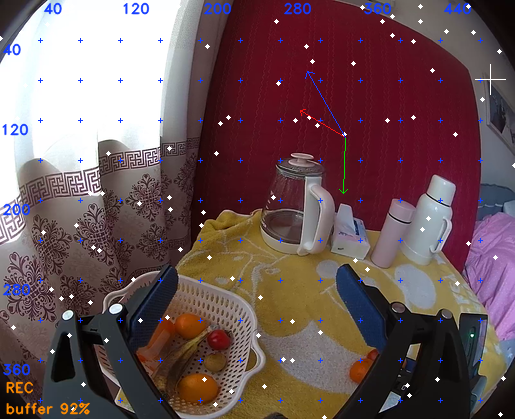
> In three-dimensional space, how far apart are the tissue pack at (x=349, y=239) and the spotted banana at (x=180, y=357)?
About 16.0 inches apart.
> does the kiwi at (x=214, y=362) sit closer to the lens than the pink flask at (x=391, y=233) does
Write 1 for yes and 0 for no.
1
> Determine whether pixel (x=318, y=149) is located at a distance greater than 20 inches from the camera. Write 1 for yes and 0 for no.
1
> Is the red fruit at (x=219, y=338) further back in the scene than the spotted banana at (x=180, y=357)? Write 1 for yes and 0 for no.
1
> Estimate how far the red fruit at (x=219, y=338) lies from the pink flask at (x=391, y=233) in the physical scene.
Looks like 15.8 inches.
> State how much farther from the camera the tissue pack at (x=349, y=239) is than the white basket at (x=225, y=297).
by 7.4 inches
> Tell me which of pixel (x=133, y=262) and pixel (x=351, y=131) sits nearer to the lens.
Pixel (x=133, y=262) is closer.
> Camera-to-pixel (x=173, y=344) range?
Roughly 7.7 inches from the viewpoint.
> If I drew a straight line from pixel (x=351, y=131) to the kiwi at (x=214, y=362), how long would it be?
It comes to 36.9 inches.
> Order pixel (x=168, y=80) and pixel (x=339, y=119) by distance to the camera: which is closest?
Pixel (x=168, y=80) is closer to the camera.
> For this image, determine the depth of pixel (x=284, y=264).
Depth: 15.5 inches.
